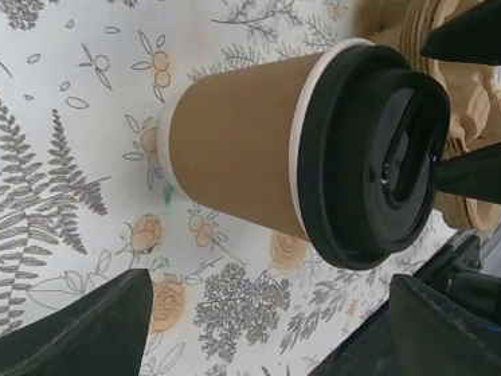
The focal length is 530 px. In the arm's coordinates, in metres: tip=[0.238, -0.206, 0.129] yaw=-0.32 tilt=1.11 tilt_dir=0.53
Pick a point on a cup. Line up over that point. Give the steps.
Cup: at (317, 148)
Going straight down, the gripper lands at: (55, 240)
Error right in the image ≈ 0.036 m
Error up in the image ≈ 0.037 m
Image right, in the arm's axes = (cos(yaw), sin(yaw)) = (cos(-0.32), sin(-0.32)) = (0.949, -0.315)
Image up, in the arm's axes = (-sin(yaw), cos(yaw)) = (0.315, 0.949)
Move = error right × image right + error up × image up = 0.036 × (0.949, -0.315) + 0.037 × (0.315, 0.949) = (0.046, 0.024) m
Target = tip + move = (0.238, -0.206) + (0.046, 0.024) = (0.284, -0.182) m
Length of the move = √(0.046² + 0.024²) = 0.052 m
Lined up before the move (within 0.02 m)? 0.052 ≥ 0.02, so no
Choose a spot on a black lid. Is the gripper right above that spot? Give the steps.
Black lid: at (374, 133)
Going straight down, the gripper lands at: (55, 240)
Error right in the image ≈ 0.049 m
Error up in the image ≈ 0.043 m
Image right, in the arm's axes = (cos(yaw), sin(yaw)) = (cos(-0.32), sin(-0.32)) = (0.949, -0.315)
Image up, in the arm's axes = (-sin(yaw), cos(yaw)) = (0.315, 0.949)
Move = error right × image right + error up × image up = 0.049 × (0.949, -0.315) + 0.043 × (0.315, 0.949) = (0.060, 0.025) m
Target = tip + move = (0.238, -0.206) + (0.060, 0.025) = (0.298, -0.181) m
Length of the move = √(0.060² + 0.025²) = 0.065 m
Lined up (within 0.02 m)? 0.065 ≥ 0.02, so no
